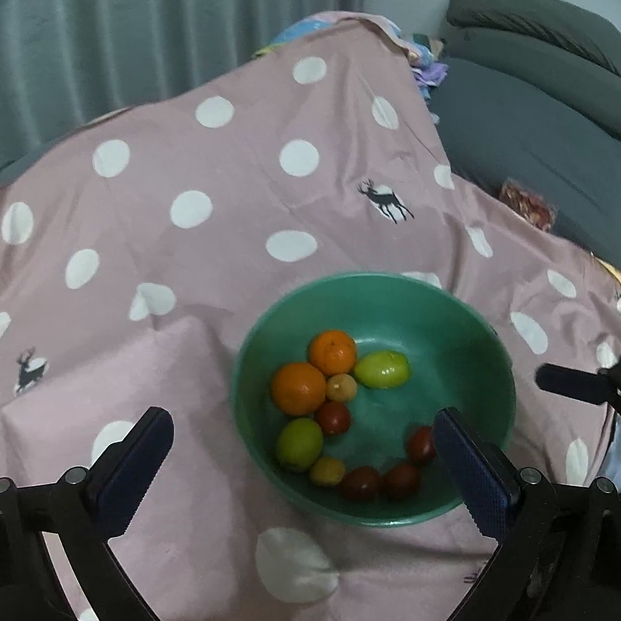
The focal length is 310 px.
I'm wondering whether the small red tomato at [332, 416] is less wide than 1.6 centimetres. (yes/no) no
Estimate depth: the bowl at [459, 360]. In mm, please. Estimated at 259 millimetres.
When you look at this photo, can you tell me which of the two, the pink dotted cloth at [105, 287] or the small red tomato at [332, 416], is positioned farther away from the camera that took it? It would be the pink dotted cloth.
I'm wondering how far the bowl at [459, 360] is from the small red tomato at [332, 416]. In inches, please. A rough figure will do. They're about 5 inches apart.
